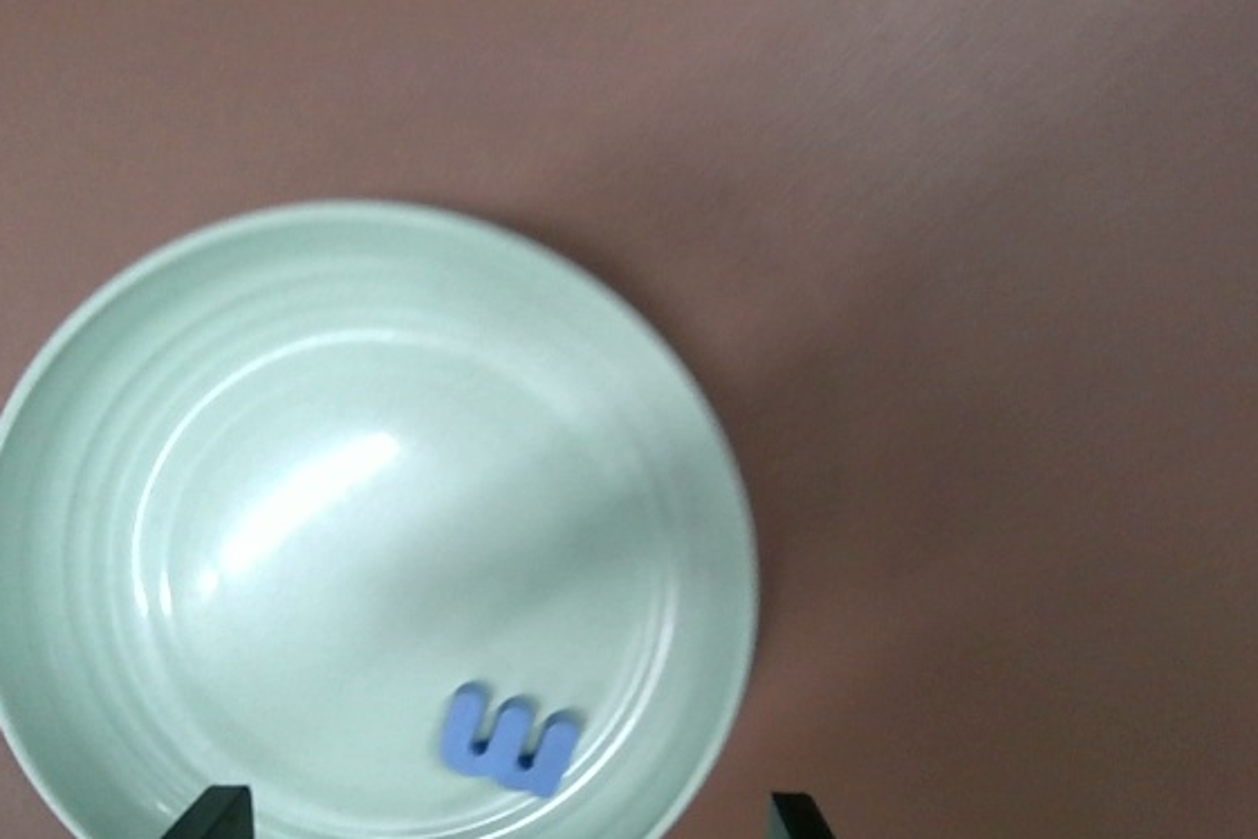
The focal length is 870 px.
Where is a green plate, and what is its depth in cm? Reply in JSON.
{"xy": [294, 456], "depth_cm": 23.7}
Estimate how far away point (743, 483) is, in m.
0.25
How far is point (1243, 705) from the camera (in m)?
0.26
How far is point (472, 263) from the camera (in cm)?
21.3
